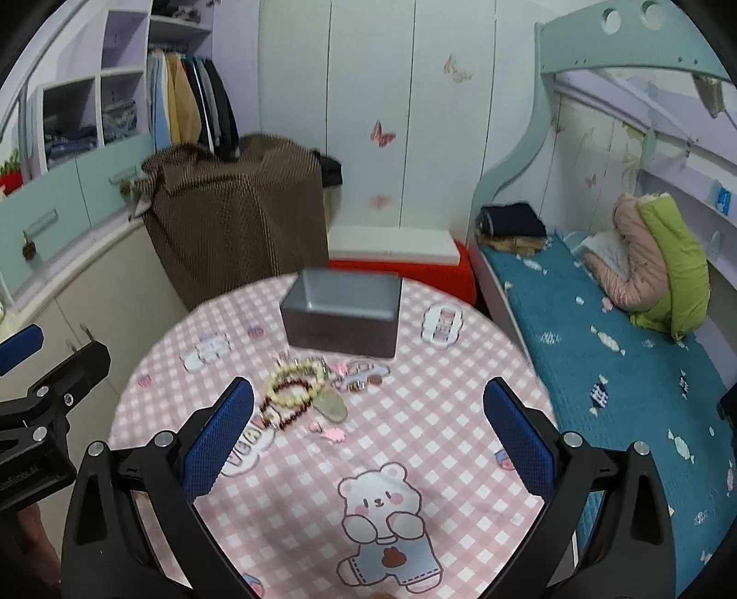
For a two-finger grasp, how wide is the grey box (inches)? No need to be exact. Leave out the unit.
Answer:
6
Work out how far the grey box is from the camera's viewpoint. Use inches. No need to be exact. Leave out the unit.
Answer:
13
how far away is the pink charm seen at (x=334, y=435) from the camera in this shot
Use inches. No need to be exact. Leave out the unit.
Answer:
11
